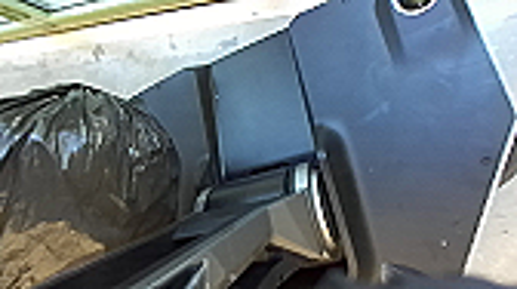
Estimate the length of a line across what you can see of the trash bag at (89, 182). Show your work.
Actual span ≈ 14.9 cm
Edge pixels: (89, 87), (89, 235)
Span in the image = 235 − 87 = 148 px
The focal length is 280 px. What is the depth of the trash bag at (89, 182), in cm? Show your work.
Depth = focal length × actual span / span in the image = 280 × 14.9 / 148 = 28.2 cm
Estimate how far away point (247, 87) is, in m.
0.533
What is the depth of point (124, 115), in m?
0.310
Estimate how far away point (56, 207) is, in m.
0.255
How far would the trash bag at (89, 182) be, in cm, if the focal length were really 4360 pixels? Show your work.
Depth = focal length × actual span / span in the image = 4360 × 14.9 / 148 = 438.9 cm
